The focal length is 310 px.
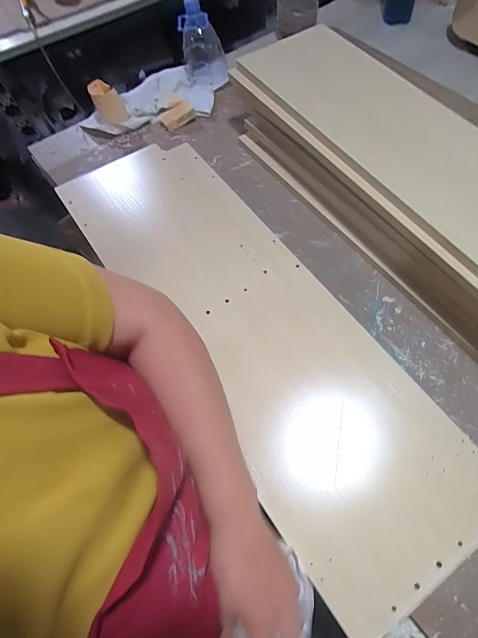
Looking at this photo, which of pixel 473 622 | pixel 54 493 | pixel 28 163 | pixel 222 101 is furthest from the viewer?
pixel 28 163

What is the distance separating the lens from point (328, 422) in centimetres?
35.4

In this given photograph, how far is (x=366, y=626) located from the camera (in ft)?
0.766

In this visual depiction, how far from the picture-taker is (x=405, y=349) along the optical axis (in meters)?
0.447

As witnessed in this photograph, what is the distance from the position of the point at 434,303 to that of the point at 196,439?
16.17 inches

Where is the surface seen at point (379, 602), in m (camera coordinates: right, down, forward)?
(0.137, 0.282, 0.243)

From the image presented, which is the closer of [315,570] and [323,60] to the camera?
[315,570]

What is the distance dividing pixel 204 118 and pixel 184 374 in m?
0.717

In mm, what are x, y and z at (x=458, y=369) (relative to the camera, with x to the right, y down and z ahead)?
(330, 80, 414)

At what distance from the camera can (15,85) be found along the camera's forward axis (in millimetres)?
1740

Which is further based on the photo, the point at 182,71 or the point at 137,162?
the point at 182,71

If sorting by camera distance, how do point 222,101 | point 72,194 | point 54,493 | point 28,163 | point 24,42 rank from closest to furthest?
point 54,493 < point 72,194 < point 222,101 < point 24,42 < point 28,163

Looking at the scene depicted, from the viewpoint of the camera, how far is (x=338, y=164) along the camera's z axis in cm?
52.2

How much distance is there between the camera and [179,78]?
94.3cm

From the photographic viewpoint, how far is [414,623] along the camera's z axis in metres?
0.273

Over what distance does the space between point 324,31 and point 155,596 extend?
89.5 cm

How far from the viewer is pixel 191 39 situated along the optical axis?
0.888m

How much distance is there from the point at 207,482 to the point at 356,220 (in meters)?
0.487

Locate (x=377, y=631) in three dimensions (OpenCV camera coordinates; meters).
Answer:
(0.131, 0.300, 0.230)

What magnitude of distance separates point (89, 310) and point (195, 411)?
0.114 metres

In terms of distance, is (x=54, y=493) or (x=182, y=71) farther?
(x=182, y=71)

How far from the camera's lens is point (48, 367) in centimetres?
19.7

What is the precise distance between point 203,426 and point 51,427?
130 mm
